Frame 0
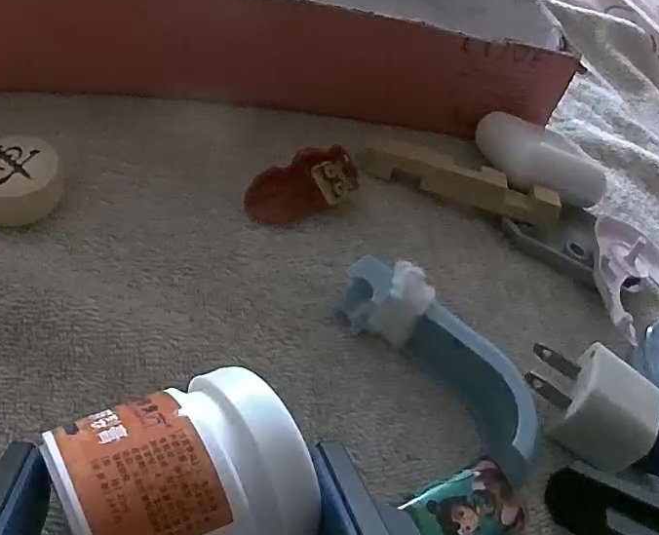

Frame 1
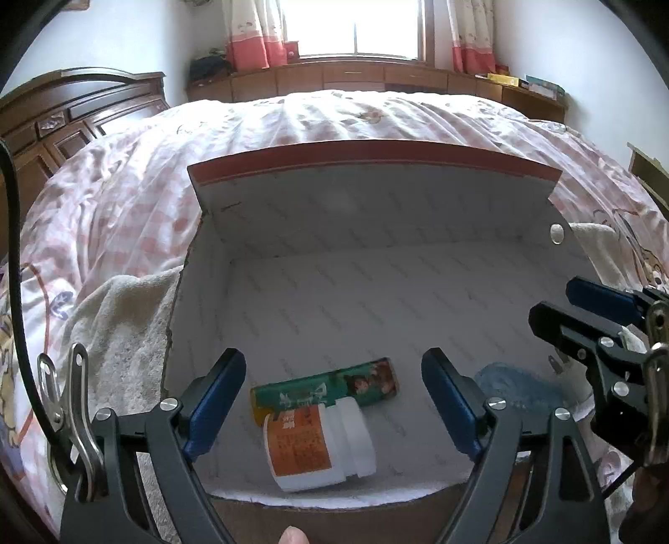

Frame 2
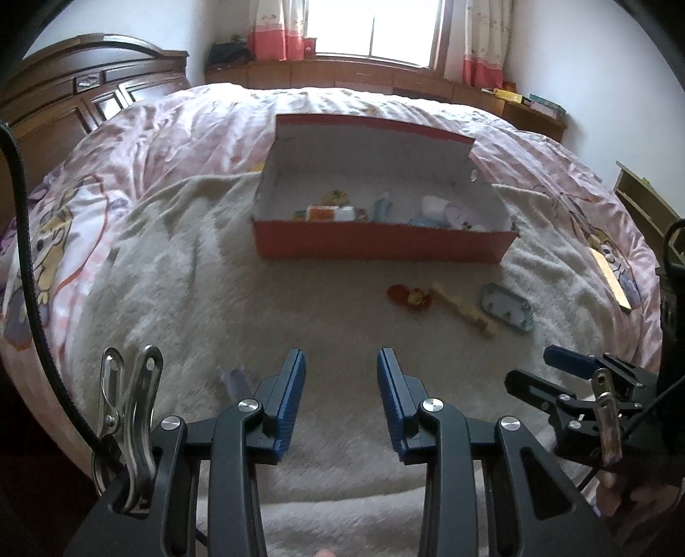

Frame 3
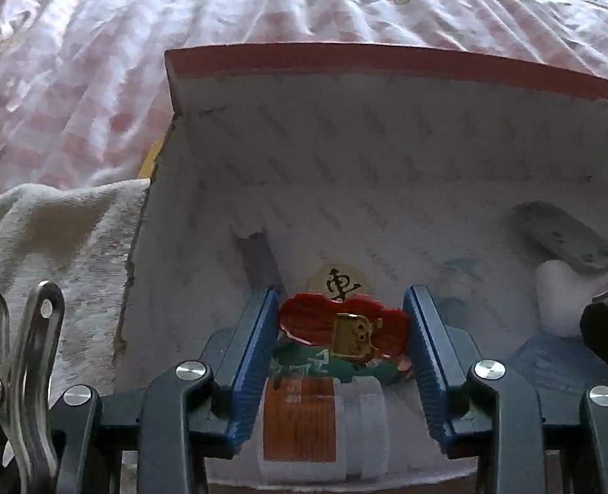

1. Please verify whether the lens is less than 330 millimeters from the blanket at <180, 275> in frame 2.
yes
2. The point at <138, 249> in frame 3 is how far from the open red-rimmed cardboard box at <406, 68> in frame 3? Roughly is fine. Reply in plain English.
roughly 141 millimeters
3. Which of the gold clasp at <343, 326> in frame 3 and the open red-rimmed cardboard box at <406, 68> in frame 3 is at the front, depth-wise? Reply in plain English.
The closer one is the gold clasp.
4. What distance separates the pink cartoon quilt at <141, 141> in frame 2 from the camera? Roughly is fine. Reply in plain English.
Looks like 396 millimeters.
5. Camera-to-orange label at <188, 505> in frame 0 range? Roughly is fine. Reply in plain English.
Somewhere near 89 millimeters.
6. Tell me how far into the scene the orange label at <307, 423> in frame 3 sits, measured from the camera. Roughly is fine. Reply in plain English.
Maybe 118 millimeters.
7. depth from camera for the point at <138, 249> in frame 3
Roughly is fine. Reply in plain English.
It's about 143 millimeters away.
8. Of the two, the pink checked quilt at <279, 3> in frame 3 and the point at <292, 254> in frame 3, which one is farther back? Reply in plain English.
The more distant is the pink checked quilt at <279, 3> in frame 3.
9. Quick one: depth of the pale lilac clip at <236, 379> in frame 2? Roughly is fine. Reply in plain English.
That's 173 millimeters.
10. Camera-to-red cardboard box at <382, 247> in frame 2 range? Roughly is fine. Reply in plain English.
I'd estimate 242 millimeters.
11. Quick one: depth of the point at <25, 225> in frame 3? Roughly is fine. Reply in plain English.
I'd say 200 millimeters.
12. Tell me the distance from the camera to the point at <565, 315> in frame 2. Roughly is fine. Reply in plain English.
It's about 241 millimeters away.
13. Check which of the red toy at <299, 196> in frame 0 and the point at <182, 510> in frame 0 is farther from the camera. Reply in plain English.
The red toy at <299, 196> in frame 0 is the farther one.
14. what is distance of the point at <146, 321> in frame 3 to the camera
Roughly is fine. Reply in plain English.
The point at <146, 321> in frame 3 sits about 145 millimeters away.
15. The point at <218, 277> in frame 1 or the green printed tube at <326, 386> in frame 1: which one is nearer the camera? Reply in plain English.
The green printed tube at <326, 386> in frame 1 is the nearer one.
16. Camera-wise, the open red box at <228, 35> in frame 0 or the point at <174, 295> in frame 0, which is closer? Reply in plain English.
That would be the point at <174, 295> in frame 0.
